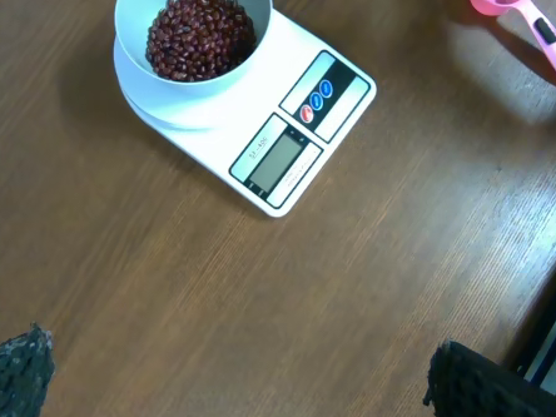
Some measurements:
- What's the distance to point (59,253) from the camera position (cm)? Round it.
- The camera is 36 cm from point (59,253).
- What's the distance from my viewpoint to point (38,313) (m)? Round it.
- Maybe 0.35 m.
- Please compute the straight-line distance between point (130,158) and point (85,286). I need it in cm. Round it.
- Somewhere around 12 cm.
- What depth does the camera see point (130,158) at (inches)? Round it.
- It's 15 in away.
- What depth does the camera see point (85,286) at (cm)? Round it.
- It's 35 cm away.
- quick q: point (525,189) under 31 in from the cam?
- yes
